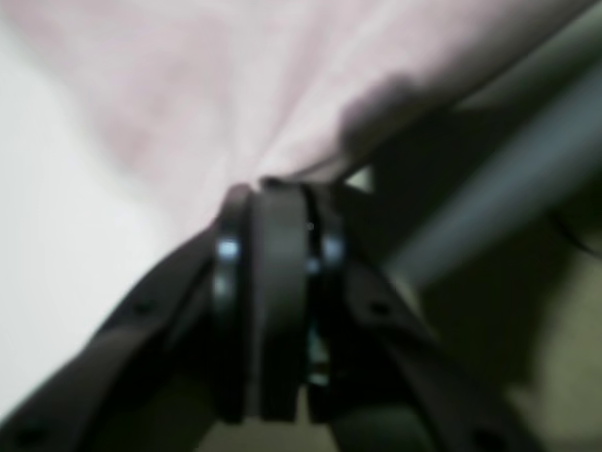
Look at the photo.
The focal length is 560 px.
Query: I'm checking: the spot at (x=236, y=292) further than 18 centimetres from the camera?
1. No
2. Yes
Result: 1
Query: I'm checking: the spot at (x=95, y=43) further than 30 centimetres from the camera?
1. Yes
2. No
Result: 2
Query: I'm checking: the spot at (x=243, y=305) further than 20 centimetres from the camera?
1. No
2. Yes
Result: 1
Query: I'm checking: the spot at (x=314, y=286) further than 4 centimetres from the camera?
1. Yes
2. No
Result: 1
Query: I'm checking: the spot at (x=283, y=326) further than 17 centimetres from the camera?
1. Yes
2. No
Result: 2
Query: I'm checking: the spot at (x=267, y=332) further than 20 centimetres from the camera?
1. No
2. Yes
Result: 1
